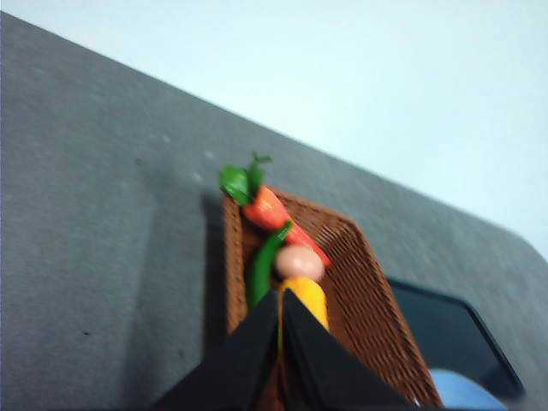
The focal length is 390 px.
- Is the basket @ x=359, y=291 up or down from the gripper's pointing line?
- Down
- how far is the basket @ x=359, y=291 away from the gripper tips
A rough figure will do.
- Approximately 35 cm
